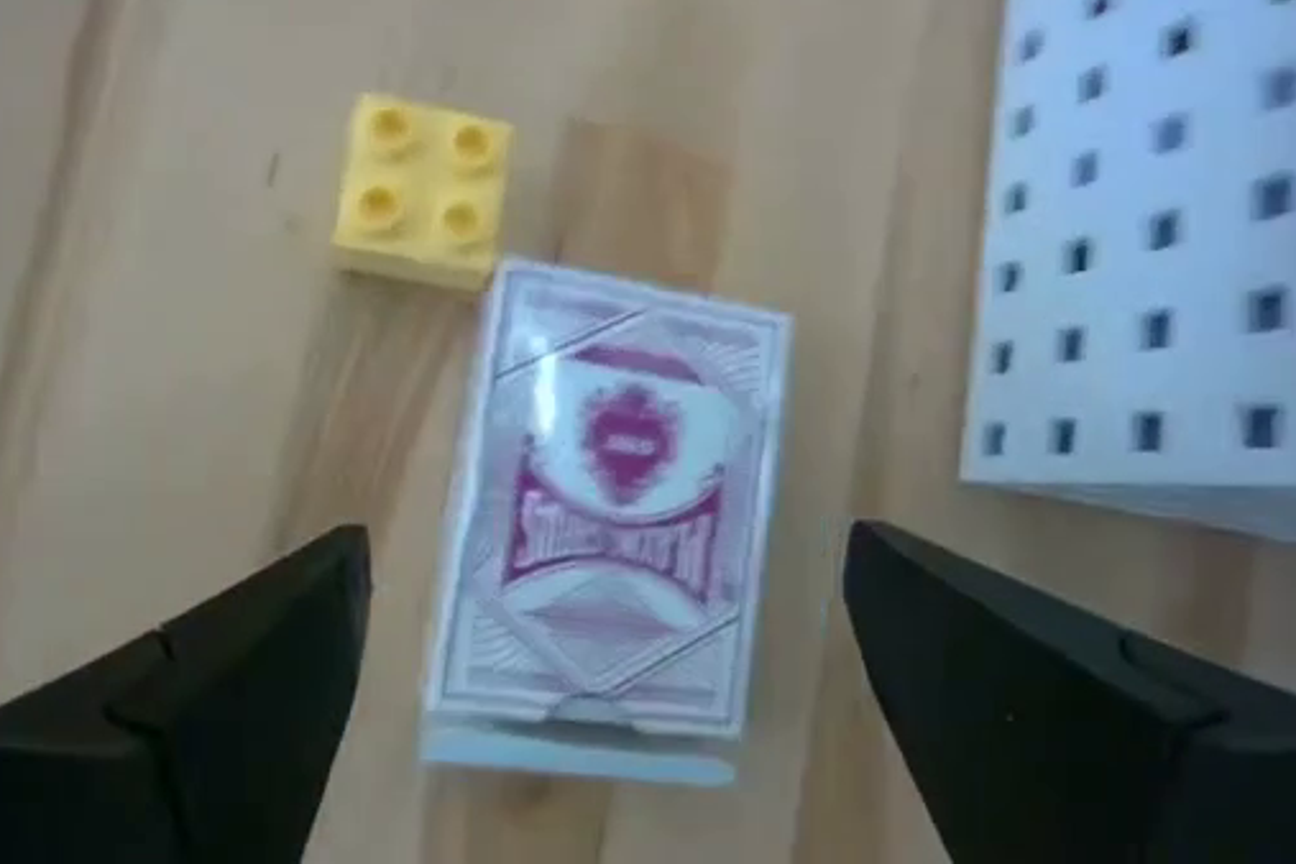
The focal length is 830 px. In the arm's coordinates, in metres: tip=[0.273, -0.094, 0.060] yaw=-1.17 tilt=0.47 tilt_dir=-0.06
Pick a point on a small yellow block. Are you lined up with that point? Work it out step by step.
Small yellow block: at (420, 187)
Spot straight below the gripper: (532, 528)
Offset right in the image: about -0.023 m
Offset up in the image: about 0.067 m
Image right, in the arm's axes = (cos(yaw), sin(yaw)) = (cos(-1.17), sin(-1.17)) = (0.390, -0.921)
Image up, in the arm's axes = (-sin(yaw), cos(yaw)) = (0.921, 0.390)
Move = offset right * image right + offset up * image up = -0.023 * (0.390, -0.921) + 0.067 * (0.921, 0.390) = (0.053, 0.047) m
Target = tip + move = (0.273, -0.094) + (0.053, 0.047) = (0.326, -0.047) m
Length of the move = sqrt(0.053^2 + 0.047^2) = 0.071 m
Lined up (within 0.02 m)? 0.071 >= 0.02, so no
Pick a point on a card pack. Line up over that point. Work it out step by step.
Card pack: at (612, 520)
Spot straight below the gripper: (532, 528)
Offset right in the image: about 0.016 m
Offset up in the image: about 0.001 m
Image right, in the arm's axes = (cos(yaw), sin(yaw)) = (cos(-1.17), sin(-1.17)) = (0.390, -0.921)
Image up, in the arm's axes = (-sin(yaw), cos(yaw)) = (0.921, 0.390)
Move = offset right * image right + offset up * image up = 0.016 * (0.390, -0.921) + 0.001 * (0.921, 0.390) = (0.007, -0.014) m
Target = tip + move = (0.273, -0.094) + (0.007, -0.014) = (0.280, -0.108) m
Length of the move = sqrt(0.007^2 + (-0.014)^2) = 0.016 m
Lined up to begin with (within 0.02 m)? 0.016 < 0.02, so yes
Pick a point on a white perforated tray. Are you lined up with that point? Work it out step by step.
White perforated tray: at (1174, 200)
Spot straight below the gripper: (532, 528)
Offset right in the image: about 0.119 m
Offset up in the image: about 0.063 m
Image right, in the arm's axes = (cos(yaw), sin(yaw)) = (cos(-1.17), sin(-1.17)) = (0.390, -0.921)
Image up, in the arm's axes = (-sin(yaw), cos(yaw)) = (0.921, 0.390)
Move = offset right * image right + offset up * image up = 0.119 * (0.390, -0.921) + 0.063 * (0.921, 0.390) = (0.104, -0.085) m
Target = tip + move = (0.273, -0.094) + (0.104, -0.085) = (0.377, -0.179) m
Length of the move = sqrt(0.104^2 + (-0.085)^2) = 0.134 m
Lined up (within 0.02 m)? 0.134 >= 0.02, so no
